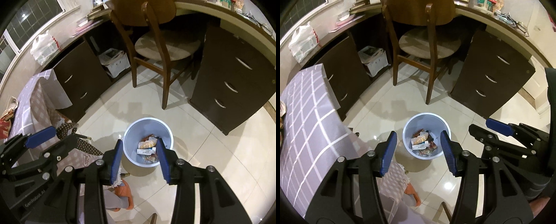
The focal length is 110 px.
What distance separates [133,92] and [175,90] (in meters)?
0.384

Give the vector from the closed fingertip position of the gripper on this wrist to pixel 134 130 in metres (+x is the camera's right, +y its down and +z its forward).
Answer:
(-0.024, 0.045, 0.453)

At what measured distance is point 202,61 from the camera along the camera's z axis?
408mm

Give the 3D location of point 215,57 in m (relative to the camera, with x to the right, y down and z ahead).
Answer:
(0.344, -0.259, 0.328)

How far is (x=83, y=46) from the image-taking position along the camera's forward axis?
581mm

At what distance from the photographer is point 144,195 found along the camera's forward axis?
1.901 feet

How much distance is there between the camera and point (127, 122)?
2.810 feet

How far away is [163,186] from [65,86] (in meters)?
1.041

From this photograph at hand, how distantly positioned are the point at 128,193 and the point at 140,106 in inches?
27.03

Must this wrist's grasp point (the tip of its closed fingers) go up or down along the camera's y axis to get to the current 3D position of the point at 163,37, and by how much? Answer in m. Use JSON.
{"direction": "up", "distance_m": 0.387}

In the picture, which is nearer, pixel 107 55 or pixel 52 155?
pixel 52 155

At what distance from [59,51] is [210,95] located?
41.55 inches

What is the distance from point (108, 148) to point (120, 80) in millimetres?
712

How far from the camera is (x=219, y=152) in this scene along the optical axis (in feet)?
1.896

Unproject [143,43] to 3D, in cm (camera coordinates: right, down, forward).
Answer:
(3.4, -50.9, 62.6)

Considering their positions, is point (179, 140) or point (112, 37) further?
point (112, 37)

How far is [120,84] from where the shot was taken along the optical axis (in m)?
1.057

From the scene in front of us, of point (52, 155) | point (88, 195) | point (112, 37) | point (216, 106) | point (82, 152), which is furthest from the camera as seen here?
point (112, 37)

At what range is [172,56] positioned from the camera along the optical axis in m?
0.505

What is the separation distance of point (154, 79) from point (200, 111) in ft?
1.740

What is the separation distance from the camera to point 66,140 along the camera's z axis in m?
0.098

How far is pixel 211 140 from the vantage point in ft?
2.084

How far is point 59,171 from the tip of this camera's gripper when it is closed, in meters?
0.189

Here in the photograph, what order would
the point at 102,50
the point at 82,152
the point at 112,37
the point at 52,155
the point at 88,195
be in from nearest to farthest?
1. the point at 88,195
2. the point at 52,155
3. the point at 82,152
4. the point at 112,37
5. the point at 102,50

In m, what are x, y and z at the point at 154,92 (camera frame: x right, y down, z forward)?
(0.138, -0.199, 0.923)

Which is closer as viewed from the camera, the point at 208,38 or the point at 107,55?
the point at 208,38

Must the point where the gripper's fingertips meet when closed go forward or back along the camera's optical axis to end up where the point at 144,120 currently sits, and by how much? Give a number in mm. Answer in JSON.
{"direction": "forward", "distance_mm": 411}
